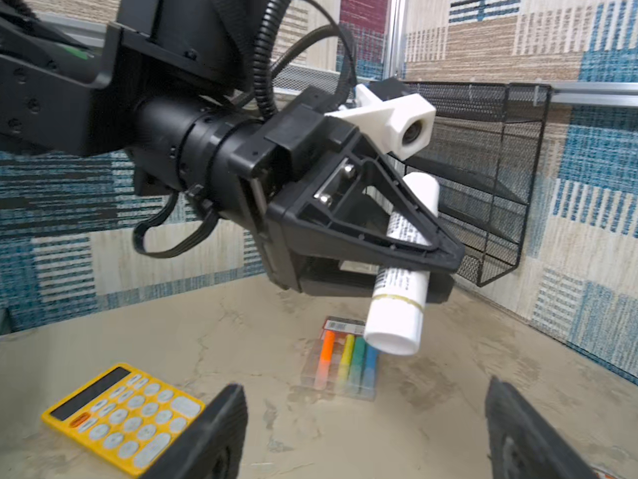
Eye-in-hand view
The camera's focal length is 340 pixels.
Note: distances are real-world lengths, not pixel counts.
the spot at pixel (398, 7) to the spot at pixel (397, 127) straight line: 70.7 cm
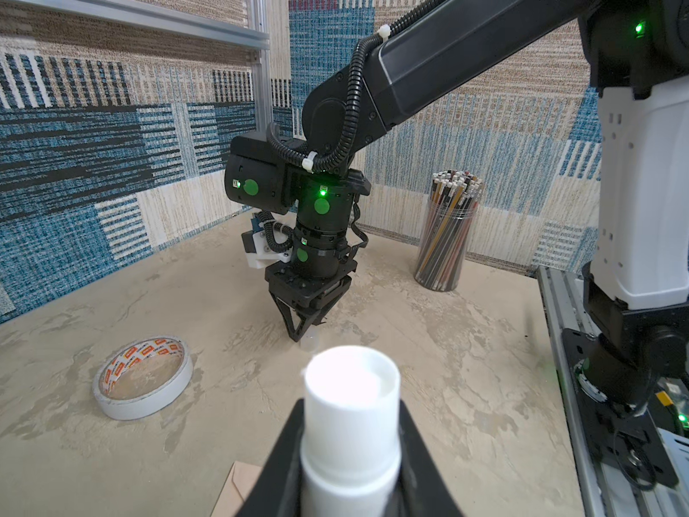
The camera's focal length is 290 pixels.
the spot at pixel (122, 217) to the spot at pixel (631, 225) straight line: 73.5 cm
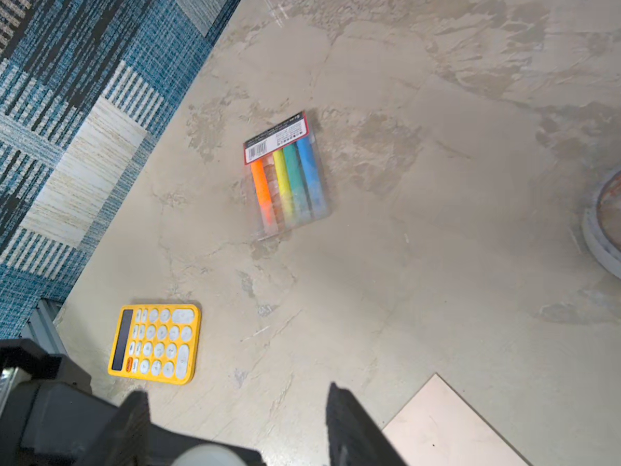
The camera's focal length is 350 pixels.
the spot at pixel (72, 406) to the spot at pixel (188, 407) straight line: 30.8 cm
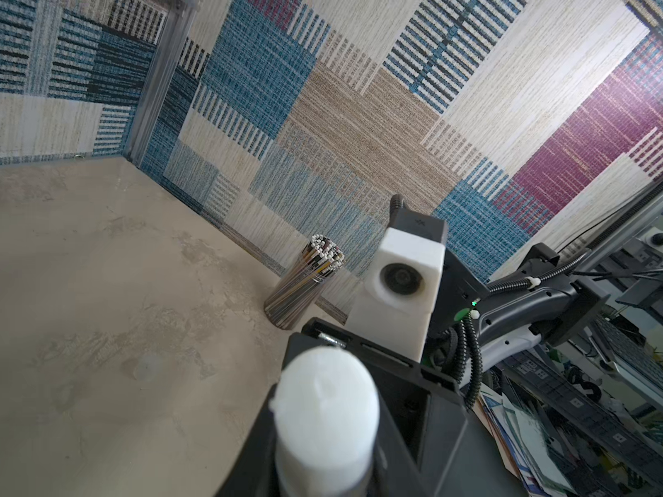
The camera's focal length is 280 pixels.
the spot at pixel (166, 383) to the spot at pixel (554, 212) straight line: 79.7 cm
